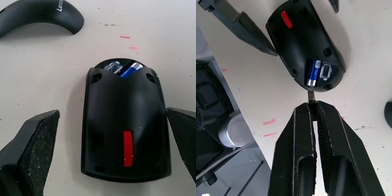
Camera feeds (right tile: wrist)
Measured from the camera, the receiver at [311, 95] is 12.4 cm away.
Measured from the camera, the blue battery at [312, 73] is 17.2 cm away.
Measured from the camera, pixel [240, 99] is 23.0 cm away.
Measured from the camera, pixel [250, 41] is 15.4 cm away.
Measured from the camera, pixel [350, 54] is 17.9 cm away.
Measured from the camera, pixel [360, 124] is 20.4 cm away.
